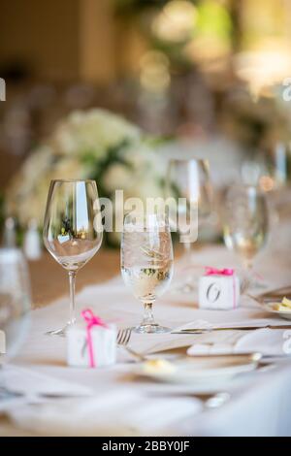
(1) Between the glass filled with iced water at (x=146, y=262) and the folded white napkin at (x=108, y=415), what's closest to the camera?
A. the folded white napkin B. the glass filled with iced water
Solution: A.
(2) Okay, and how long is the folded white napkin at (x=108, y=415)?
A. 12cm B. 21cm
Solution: B.
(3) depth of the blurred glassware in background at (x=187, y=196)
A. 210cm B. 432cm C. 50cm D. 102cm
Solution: A.
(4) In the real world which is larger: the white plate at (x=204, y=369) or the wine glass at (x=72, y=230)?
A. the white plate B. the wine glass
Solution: B.
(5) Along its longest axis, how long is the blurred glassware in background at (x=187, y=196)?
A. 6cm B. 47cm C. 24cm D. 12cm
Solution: C.
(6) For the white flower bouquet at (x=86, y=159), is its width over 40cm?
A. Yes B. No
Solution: B.
